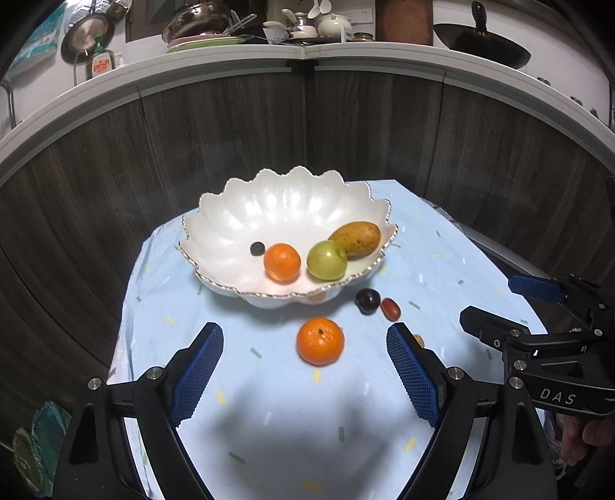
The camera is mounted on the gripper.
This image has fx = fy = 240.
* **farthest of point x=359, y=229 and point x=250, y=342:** point x=359, y=229
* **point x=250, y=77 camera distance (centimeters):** 41.2
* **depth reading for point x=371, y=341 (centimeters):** 23.1
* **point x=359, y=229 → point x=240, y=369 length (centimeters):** 20.8
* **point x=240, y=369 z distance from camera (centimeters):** 21.0
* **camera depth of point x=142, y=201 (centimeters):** 38.3
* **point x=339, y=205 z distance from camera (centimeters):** 37.6
